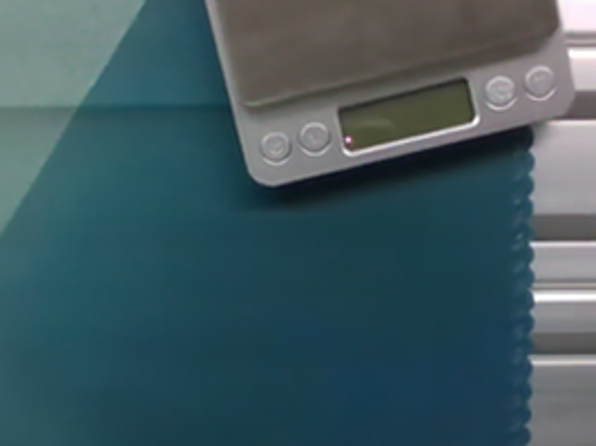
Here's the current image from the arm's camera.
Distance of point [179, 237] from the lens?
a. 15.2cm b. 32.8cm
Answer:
b
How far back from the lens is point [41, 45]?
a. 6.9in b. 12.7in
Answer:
b
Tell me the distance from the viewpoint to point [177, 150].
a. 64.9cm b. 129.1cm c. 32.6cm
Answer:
c
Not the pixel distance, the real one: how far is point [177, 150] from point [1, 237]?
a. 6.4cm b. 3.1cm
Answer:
a
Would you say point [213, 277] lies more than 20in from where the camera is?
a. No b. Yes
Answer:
a
